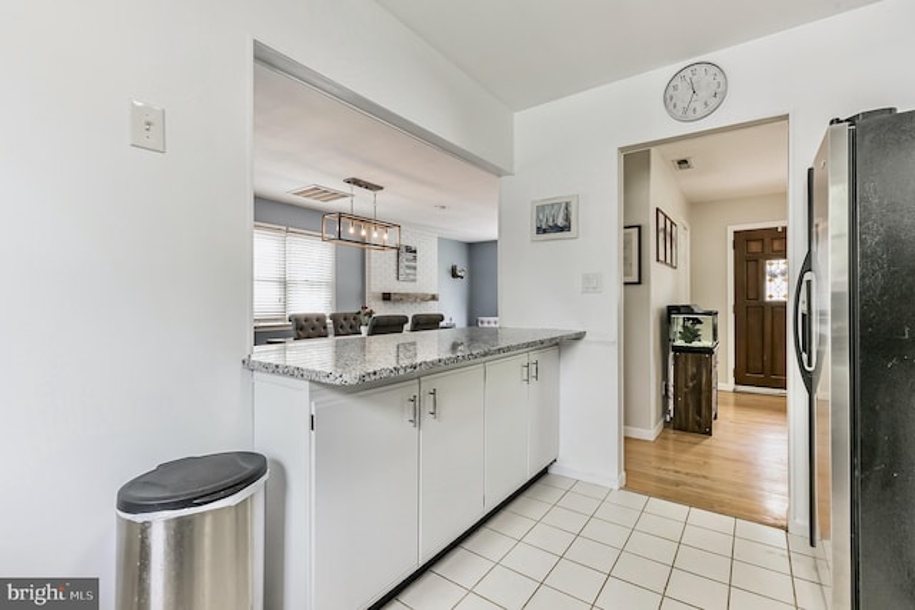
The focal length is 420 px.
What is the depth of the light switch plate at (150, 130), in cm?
122.8
